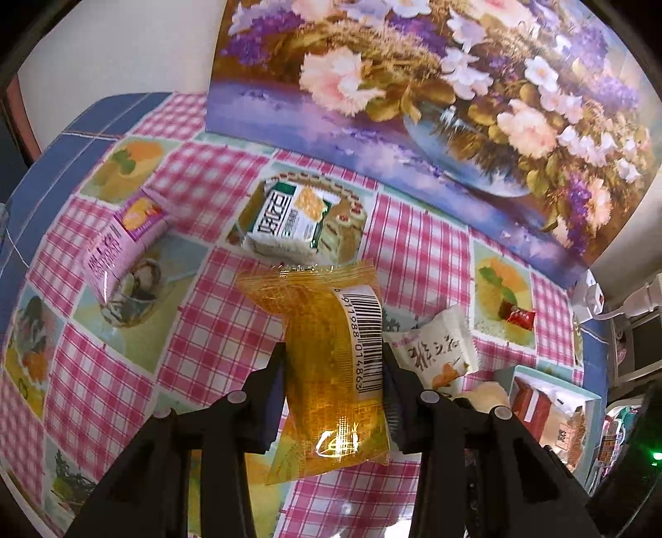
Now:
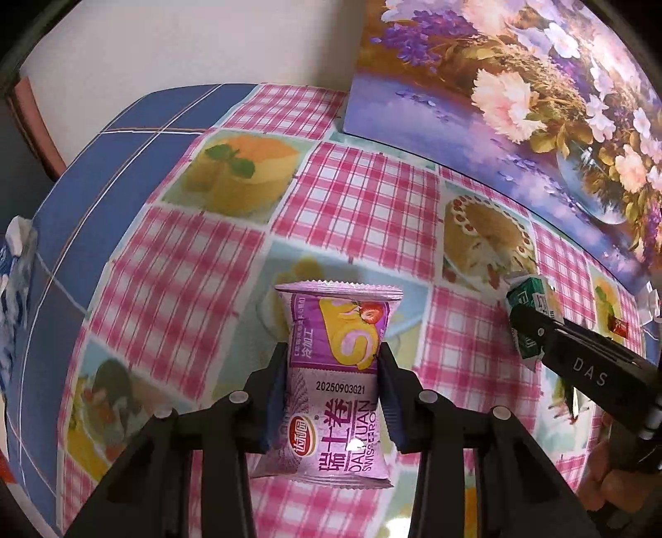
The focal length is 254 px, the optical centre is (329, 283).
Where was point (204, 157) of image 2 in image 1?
[111, 160]
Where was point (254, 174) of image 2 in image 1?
[133, 170]
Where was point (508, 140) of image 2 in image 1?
[341, 114]
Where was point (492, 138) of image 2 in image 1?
[323, 116]
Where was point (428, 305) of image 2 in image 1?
[205, 262]
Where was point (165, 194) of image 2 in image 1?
[83, 187]
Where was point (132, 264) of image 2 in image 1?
[55, 235]
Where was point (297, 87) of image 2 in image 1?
[196, 94]
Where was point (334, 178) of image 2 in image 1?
[177, 170]
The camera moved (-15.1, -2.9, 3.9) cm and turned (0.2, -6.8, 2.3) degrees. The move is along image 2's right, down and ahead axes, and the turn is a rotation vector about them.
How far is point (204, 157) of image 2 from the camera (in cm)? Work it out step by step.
Same point in image 1: (111, 160)
Lens distortion: too large to triangulate
Estimated depth ≈ 21.1 cm
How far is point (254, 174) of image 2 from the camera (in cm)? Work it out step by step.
Same point in image 1: (133, 170)
Lens distortion: too large to triangulate
Estimated depth ≈ 20.3 cm
